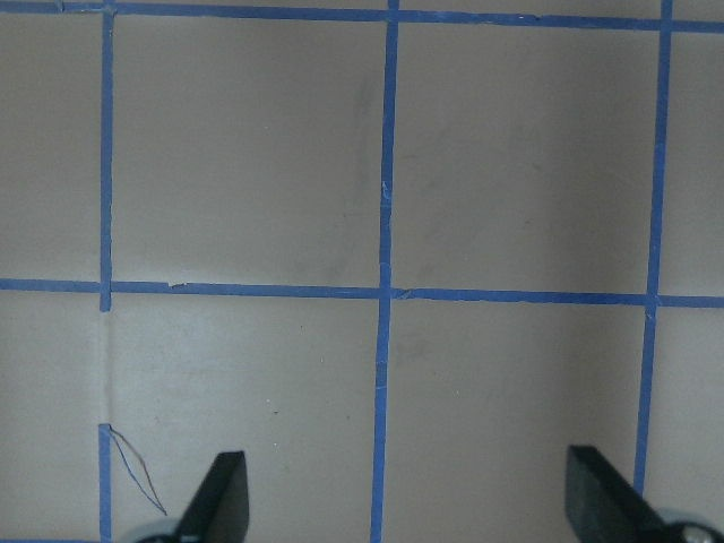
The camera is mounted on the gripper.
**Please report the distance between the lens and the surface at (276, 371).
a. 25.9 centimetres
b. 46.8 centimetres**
b

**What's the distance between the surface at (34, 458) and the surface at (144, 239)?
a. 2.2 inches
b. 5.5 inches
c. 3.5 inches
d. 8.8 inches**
d

